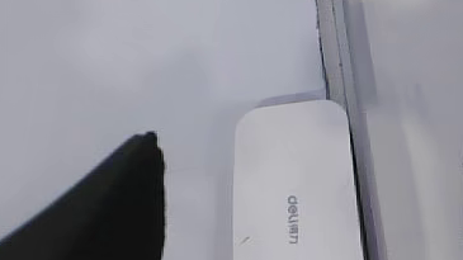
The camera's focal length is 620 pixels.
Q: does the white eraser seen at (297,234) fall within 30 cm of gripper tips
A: Yep
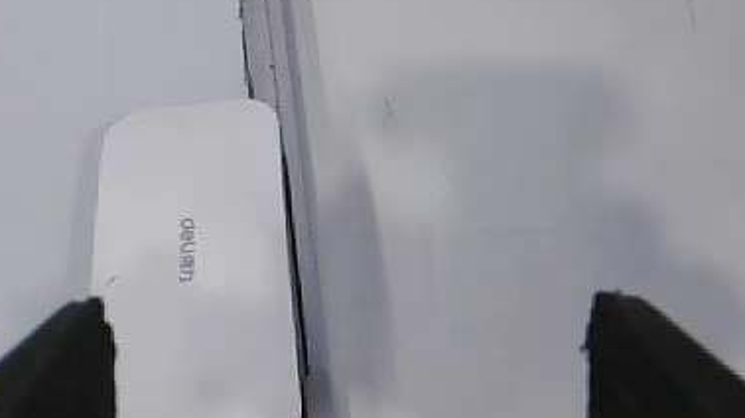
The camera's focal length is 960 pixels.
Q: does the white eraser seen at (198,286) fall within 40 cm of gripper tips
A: Yep
